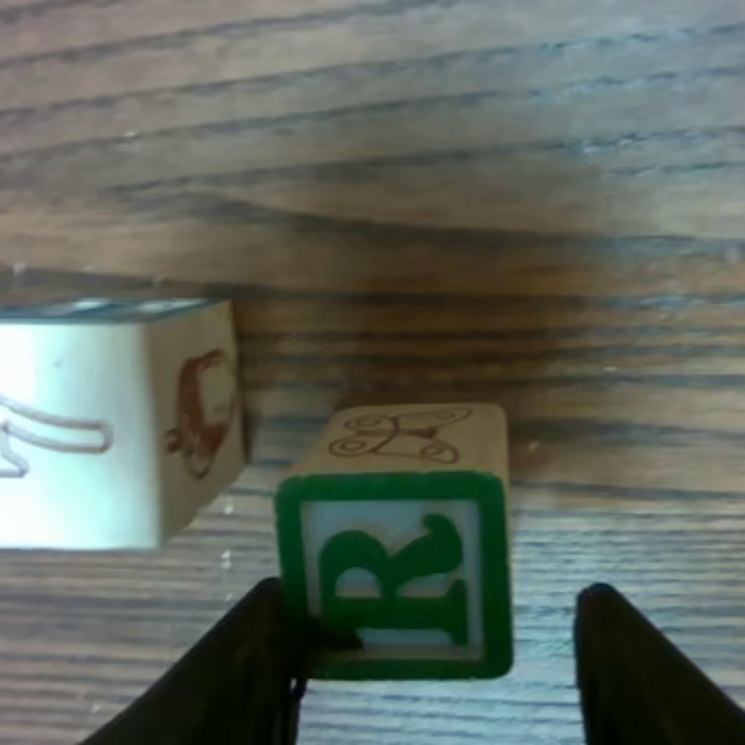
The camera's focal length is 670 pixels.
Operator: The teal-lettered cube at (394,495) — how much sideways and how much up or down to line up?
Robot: 1 centimetre to the left, 3 centimetres up.
